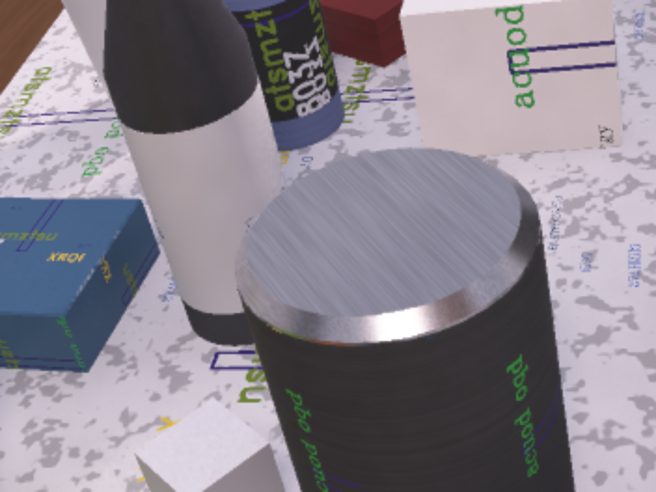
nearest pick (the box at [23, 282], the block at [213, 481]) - the block
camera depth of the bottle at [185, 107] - 0.399 metres
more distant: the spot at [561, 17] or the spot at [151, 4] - the spot at [561, 17]
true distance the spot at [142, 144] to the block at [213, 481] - 0.112 metres
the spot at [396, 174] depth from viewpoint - 0.324 metres
